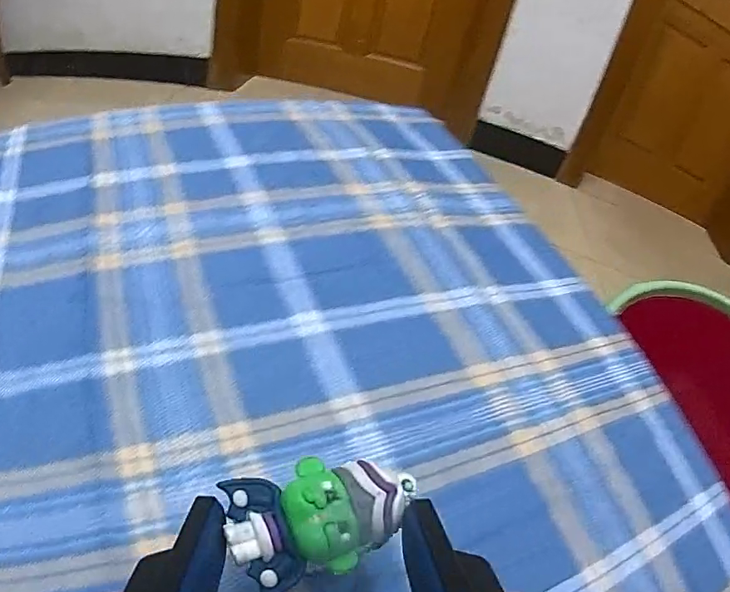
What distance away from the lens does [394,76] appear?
1.88 m

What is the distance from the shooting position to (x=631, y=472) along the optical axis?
8.10 inches

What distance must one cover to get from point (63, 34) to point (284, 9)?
91.1 centimetres

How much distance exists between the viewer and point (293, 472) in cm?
17.5

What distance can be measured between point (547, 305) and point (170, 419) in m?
0.21

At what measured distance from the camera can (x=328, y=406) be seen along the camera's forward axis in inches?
7.82

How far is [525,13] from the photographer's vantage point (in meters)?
1.45

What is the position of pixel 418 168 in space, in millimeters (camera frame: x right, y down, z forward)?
(40, -93, 364)

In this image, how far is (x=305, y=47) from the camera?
1.85 m

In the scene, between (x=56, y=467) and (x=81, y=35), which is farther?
(x=81, y=35)

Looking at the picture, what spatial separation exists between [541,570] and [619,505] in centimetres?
5.5

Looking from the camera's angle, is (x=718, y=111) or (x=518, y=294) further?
(x=718, y=111)

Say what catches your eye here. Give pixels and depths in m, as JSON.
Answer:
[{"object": "blue plaid tablecloth", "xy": [160, 330], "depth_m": 0.209}]

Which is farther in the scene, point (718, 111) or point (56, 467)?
point (718, 111)

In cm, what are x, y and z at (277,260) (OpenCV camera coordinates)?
(-4.4, -1.9, 25.7)

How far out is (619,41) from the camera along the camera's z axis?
1439 mm

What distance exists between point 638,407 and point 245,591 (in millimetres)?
212

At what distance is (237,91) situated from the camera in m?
1.81
